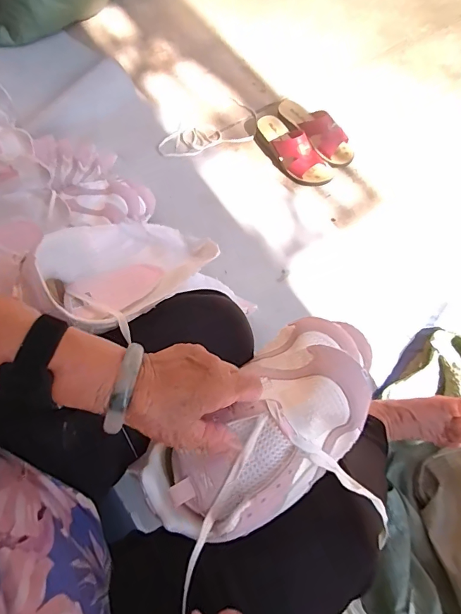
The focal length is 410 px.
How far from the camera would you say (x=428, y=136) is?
0.97 metres

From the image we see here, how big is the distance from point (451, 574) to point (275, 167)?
2.628ft

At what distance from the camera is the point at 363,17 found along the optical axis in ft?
3.65

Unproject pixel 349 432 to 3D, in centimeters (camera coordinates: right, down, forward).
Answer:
(10.4, 10.9, 38.5)

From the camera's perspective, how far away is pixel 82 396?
0.950ft

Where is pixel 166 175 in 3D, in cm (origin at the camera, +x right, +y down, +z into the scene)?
(-15.2, -31.2, 93.5)

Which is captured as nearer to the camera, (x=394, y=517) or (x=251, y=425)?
(x=251, y=425)

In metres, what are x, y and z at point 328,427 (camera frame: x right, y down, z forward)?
(0.084, 0.102, 0.376)

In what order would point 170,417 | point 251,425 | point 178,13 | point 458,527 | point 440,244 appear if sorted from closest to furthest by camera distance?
point 170,417
point 251,425
point 458,527
point 440,244
point 178,13

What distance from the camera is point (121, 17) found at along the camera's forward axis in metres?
1.07

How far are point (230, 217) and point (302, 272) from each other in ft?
0.67

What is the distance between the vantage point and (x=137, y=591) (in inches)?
17.02

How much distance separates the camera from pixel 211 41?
1.02m

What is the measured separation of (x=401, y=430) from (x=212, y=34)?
1017mm

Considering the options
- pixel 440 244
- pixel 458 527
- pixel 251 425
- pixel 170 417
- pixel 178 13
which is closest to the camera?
pixel 170 417

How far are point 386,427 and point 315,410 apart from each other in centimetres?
36.7

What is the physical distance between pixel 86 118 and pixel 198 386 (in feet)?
2.90

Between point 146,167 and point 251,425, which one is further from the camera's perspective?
point 146,167

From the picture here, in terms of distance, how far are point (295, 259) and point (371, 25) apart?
77.9 centimetres

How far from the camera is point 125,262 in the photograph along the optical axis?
496mm

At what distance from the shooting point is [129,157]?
92.5 centimetres

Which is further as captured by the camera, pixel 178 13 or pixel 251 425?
pixel 178 13

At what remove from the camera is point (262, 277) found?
0.86 m
